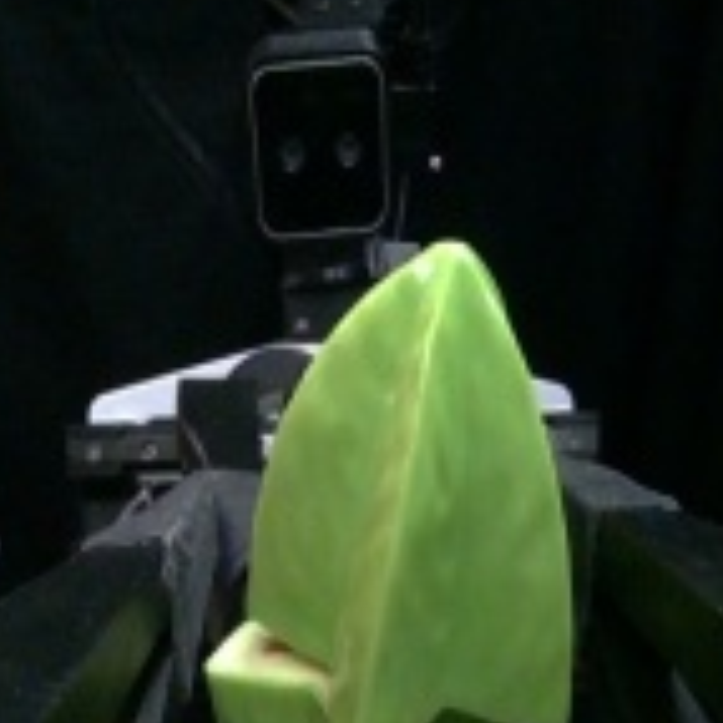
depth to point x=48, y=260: 56 cm
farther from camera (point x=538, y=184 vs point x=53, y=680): Point x=538, y=184
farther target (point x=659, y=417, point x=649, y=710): Point x=659, y=417
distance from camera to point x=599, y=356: 60 cm
